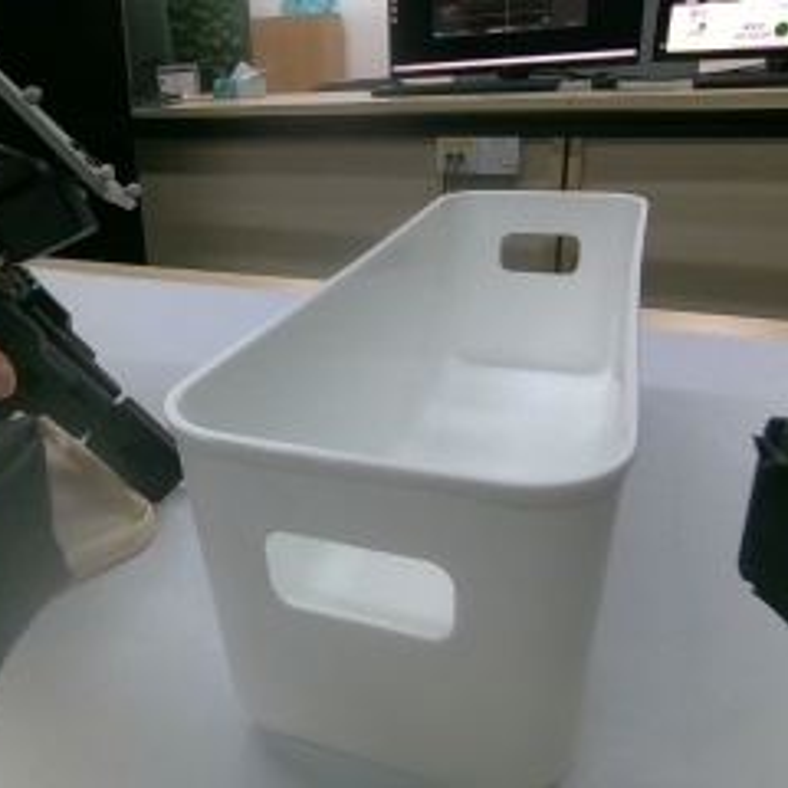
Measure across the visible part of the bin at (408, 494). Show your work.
True size: about 8.7 cm
Edge pixels: (189, 477), (619, 494)
Size in the image = sqrt((619 - 189)^2 + (494 - 477)^2) = 430 px
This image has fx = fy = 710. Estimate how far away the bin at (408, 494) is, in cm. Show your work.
Depth = focal length * true size / size in the image = 710 * 8.7 / 430 = 14.4 cm
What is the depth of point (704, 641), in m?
0.22
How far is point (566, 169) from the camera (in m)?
1.44
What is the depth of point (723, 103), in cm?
101.8
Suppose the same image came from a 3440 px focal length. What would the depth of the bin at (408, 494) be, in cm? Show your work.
Depth = focal length * true size / size in the image = 3440 * 8.7 / 430 = 69.6 cm
